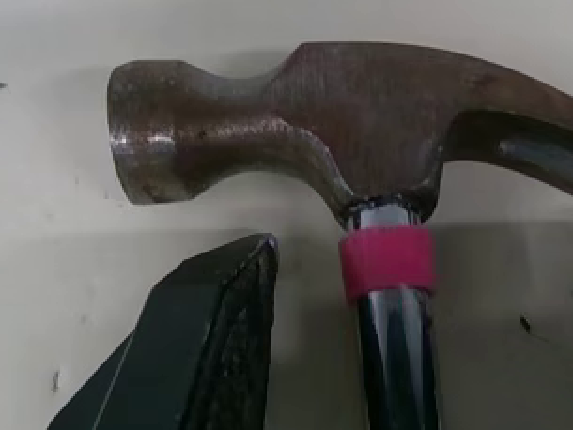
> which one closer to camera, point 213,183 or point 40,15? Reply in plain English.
Comparing point 213,183 with point 40,15, the nearer to the camera is point 213,183.
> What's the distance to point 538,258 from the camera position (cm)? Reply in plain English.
Looking through the camera, point 538,258 is about 10.5cm away.
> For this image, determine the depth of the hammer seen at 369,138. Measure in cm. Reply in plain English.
The hammer seen at 369,138 sits 9.7cm from the camera.
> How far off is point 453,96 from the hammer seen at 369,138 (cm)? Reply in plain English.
Going straight from the hammer seen at 369,138 to point 453,96 covers 1.3cm.
